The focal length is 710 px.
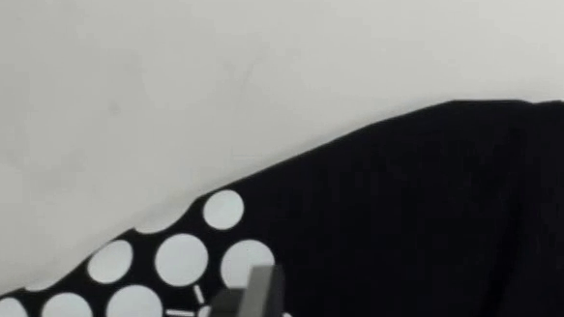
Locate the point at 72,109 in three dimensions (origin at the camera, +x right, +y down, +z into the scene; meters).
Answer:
(-0.090, -0.021, 0.319)

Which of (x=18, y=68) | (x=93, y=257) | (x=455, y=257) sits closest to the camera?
(x=455, y=257)

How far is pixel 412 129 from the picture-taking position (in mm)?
277

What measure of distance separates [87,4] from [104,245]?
0.109 metres

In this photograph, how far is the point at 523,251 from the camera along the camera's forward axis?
25.3cm

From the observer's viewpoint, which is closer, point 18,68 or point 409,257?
point 409,257

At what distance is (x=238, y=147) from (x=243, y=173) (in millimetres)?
11

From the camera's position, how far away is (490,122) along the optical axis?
0.269 meters

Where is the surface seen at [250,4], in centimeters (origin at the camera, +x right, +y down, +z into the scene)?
(-1.3, -6.6, 31.3)

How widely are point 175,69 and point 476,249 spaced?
14.9cm

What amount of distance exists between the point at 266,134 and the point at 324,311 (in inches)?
3.07

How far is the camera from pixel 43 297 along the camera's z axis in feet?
0.965

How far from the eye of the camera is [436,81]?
0.289 m

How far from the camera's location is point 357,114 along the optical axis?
0.293 metres

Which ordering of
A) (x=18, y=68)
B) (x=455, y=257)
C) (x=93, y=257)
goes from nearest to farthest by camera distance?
(x=455, y=257) → (x=93, y=257) → (x=18, y=68)

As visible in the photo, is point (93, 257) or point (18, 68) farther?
point (18, 68)

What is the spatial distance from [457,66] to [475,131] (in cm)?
3.3

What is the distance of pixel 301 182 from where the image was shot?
11.17 inches

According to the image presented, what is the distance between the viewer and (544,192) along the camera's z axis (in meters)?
0.256

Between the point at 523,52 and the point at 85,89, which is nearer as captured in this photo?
the point at 523,52

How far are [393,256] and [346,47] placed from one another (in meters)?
0.091

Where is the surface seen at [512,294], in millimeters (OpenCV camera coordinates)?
(84, 50, 251)

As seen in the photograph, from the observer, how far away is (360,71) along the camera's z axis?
29.6 centimetres
